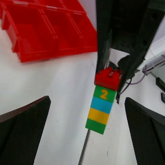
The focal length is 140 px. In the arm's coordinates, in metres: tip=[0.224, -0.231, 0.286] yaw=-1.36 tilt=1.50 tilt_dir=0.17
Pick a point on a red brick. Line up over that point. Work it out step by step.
Red brick: at (108, 78)
Where the gripper would land: (28, 141)
Offset right in the picture ≈ 0.031 m
Offset up in the picture ≈ 0.040 m
Picture right, in the arm's axes = (cos(yaw), sin(yaw)) = (cos(-1.36), sin(-1.36)) = (0.209, -0.978)
Picture up, in the arm's axes = (-sin(yaw), cos(yaw)) = (0.978, 0.209)
Move = offset right * picture right + offset up * picture up = 0.031 * (0.209, -0.978) + 0.040 * (0.978, 0.209) = (0.046, -0.022) m
New position = tip + move = (0.224, -0.231) + (0.046, -0.022) = (0.270, -0.253) m
Length of the move = sqrt(0.046^2 + (-0.022)^2) = 0.051 m
Lined up before moving (within 0.02 m)? 0.051 >= 0.02, so no
